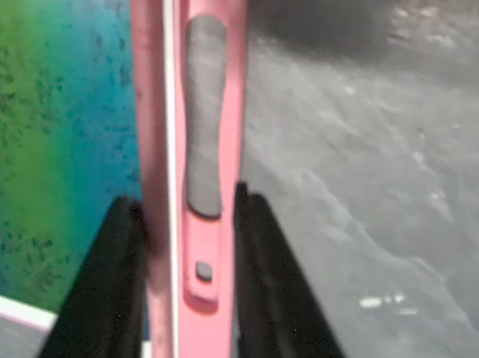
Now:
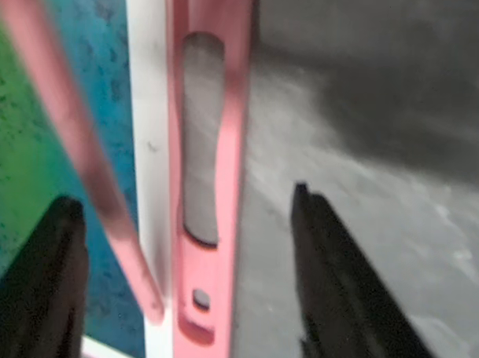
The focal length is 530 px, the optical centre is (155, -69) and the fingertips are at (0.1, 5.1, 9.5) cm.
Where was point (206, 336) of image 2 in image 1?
[209, 306]
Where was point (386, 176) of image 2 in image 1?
[370, 131]
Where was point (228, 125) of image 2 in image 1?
[229, 101]
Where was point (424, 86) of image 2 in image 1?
[399, 46]
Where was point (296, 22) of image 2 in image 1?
out of view
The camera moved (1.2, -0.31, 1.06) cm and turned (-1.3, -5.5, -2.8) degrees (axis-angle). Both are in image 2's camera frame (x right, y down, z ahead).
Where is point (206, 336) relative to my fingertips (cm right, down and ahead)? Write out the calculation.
Match in image 1: (209, 306)
Lens distortion: small
Corrected for the turn = (209, 306) rotated by (1.3, 5.5, 2.8) degrees = (242, 296)
Shift in y = 296 - 336 = -40 px
Pixels from centre = 296 - (-69) = 365 px
Depth = (focal length · move down - pixels from centre · move ahead) / shift = (530 · (-0.31) - 365 · 1.06) / (-40) = (-164.3 - 386.9) / (-40) = -551.2 / (-40) = 13.8 cm
Right of the camera ≈ 1.3 cm
Down from the camera ≈ 9.9 cm
Offset = (right, down, depth) - fingertips = (1.3, 9.9, 13.8) - (0.1, 5.1, 9.5) = (1.2, 4.8, 4.3) cm
If I closed now, would that point be between the fingertips? no
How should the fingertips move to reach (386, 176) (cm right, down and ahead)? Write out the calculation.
Match in image 1: (370, 131)
Lens distortion: small
Corrected for the turn = (370, 131) rotated by (1.3, 5.5, 2.8) degrees = (419, 138)
Shift in y = 138 - 176 = -38 px
Pixels from centre = 138 - (-69) = 207 px
Depth = (focal length · move down - pixels from centre · move ahead) / shift = (530 · (-0.31) - 207 · 1.06) / (-38) = (-164.3 - 219.42) / (-38) = -383.72 / (-38) = 10.1 cm
Right of the camera ≈ 4.4 cm
Down from the camera ≈ 4.4 cm
Offset = (right, down, depth) - fingertips = (4.4, 4.4, 10.1) - (0.1, 5.1, 9.5) = (4.3, -0.7, 0.6) cm
If I closed now, would that point be between the fingertips? maybe
